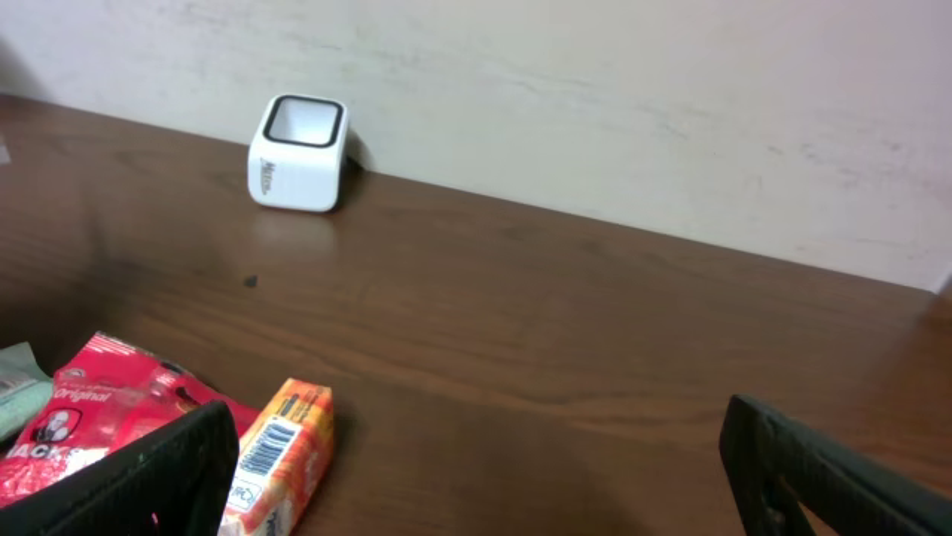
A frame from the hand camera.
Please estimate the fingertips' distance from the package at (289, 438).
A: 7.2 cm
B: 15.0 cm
B
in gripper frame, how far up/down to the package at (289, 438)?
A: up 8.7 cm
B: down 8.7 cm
B
